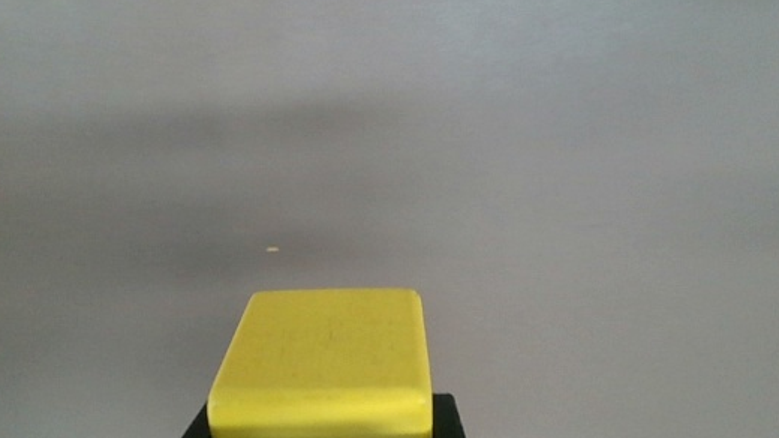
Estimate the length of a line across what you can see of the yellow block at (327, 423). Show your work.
True size ≈ 4.7 cm
Edge pixels: (210, 423), (430, 423)
Size in pixels = 430 − 210 = 220 px
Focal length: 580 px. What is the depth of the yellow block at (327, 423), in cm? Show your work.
Depth = focal length × true size ÷ size in pixels = 580 × 4.7 ÷ 220 = 12.4 cm
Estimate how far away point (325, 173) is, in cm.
46.2
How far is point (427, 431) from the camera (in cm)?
12.3
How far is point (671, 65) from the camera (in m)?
0.42
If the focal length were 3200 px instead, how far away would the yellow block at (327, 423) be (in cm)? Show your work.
Depth = focal length × true size ÷ size in pixels = 3200 × 4.7 ÷ 220 = 68.4 cm
